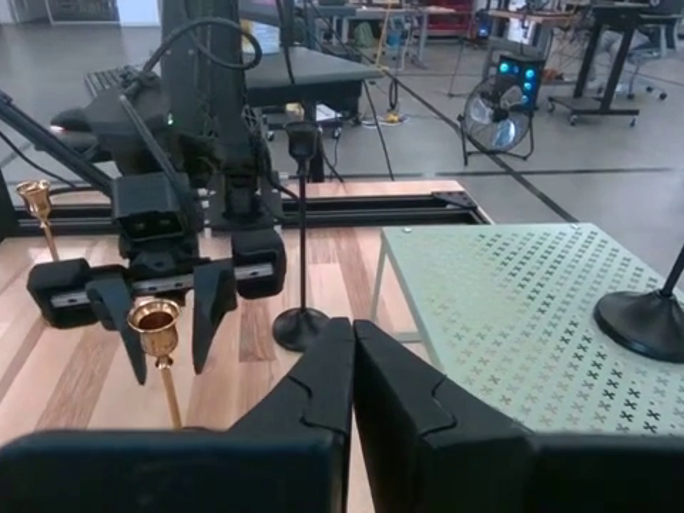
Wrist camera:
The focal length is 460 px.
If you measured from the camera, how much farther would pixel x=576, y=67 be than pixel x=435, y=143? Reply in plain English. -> I'd say 0.99m.
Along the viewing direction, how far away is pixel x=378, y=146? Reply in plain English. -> 3.54m.
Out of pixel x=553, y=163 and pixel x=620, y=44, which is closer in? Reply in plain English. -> Pixel x=553, y=163, I think.
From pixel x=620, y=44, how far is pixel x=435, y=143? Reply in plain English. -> About 1.78m.
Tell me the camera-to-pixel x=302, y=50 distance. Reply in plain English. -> Maybe 1.36m.
